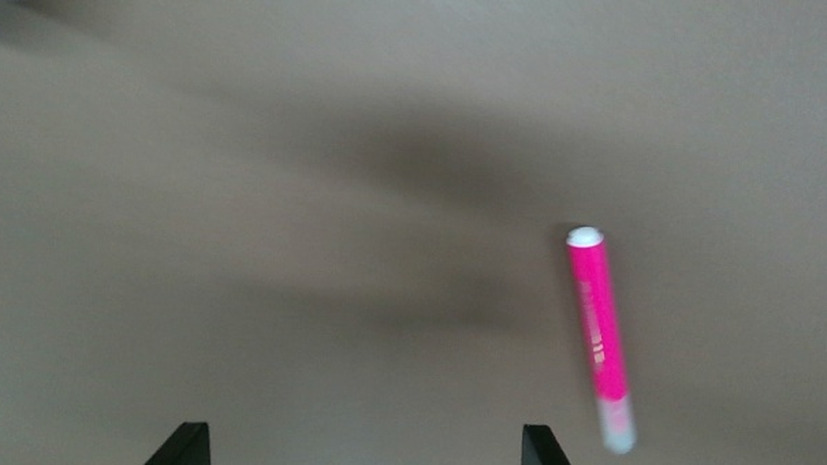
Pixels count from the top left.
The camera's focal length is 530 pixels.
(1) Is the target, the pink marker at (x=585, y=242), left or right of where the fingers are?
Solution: right
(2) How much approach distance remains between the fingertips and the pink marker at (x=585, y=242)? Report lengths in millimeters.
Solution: 99 millimeters
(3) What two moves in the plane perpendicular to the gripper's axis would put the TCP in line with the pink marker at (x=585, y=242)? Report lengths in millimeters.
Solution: right by 101 millimeters; up by 50 millimeters
